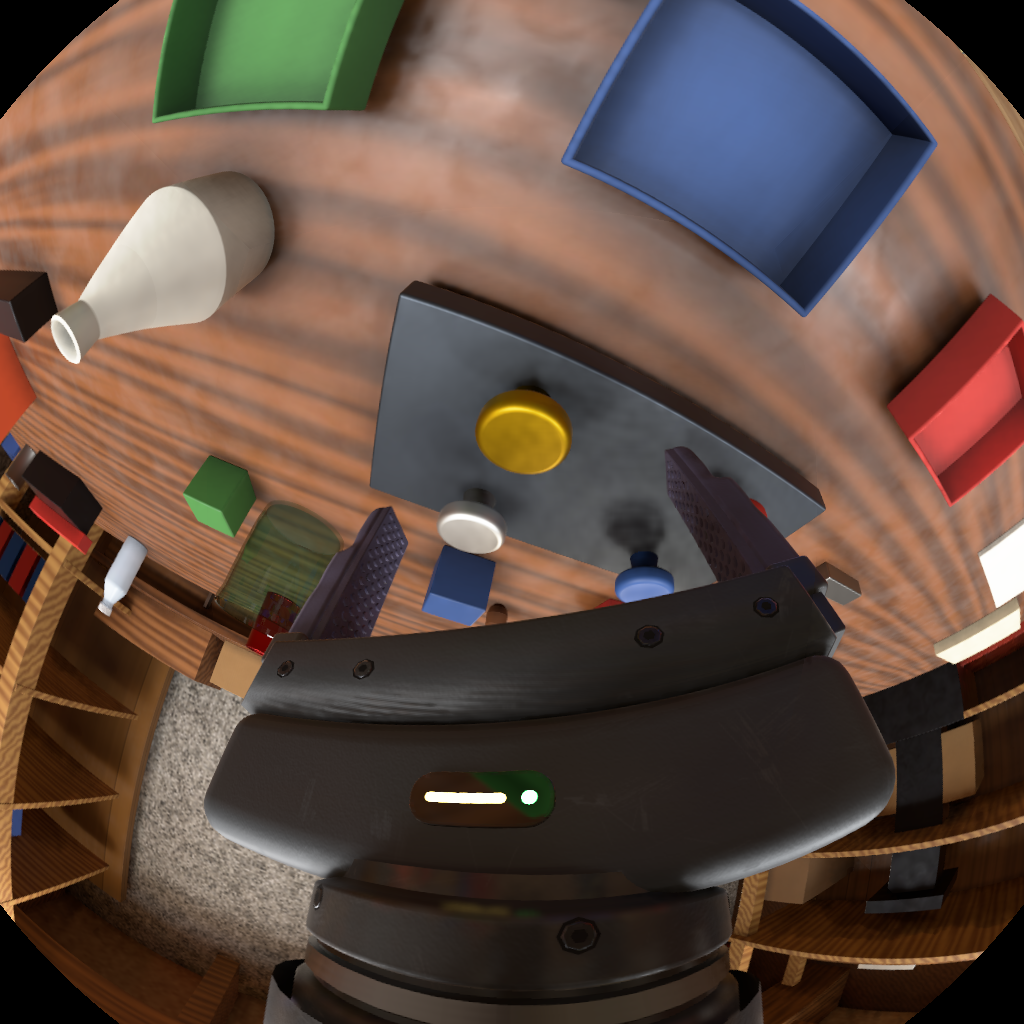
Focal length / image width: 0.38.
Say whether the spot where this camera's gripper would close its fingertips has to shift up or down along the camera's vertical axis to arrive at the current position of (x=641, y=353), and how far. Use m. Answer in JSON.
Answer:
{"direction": "up", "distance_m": 0.071}

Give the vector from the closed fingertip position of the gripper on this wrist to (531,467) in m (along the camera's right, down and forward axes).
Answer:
(0.002, -0.014, 0.012)

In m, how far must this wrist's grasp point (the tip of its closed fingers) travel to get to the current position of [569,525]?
0.094

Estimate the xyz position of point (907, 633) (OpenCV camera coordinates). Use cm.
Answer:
(63.8, 19.6, 37.1)

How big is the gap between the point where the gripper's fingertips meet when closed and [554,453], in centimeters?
2.2

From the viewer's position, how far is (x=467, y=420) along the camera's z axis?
0.609 ft

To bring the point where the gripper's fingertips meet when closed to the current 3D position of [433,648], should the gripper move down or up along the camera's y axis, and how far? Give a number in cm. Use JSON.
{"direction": "down", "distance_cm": 3.0}

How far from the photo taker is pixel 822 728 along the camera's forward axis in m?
0.033

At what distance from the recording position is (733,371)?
0.163 metres

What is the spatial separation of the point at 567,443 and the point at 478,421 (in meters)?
0.036

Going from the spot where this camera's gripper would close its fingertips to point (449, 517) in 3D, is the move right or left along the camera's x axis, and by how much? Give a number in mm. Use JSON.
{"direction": "left", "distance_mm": 40}

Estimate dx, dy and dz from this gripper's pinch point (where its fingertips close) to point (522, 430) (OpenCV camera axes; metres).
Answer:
(-0.002, -0.026, -0.004)

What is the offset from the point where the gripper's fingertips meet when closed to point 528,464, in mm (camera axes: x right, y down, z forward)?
(1, -15, 11)

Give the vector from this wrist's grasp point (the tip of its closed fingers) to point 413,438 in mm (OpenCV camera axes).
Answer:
(-59, -34, 49)

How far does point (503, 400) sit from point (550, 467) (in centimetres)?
3.6

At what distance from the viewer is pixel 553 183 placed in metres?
0.113

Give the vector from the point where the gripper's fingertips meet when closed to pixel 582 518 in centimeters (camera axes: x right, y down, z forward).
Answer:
(3.6, 0.9, 8.0)

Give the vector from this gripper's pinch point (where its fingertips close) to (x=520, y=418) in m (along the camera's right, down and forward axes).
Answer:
(-0.003, -0.030, -0.008)

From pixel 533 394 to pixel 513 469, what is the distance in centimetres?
3.6

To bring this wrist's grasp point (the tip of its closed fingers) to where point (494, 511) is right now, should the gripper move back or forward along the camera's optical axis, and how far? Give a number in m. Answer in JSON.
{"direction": "forward", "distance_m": 0.057}
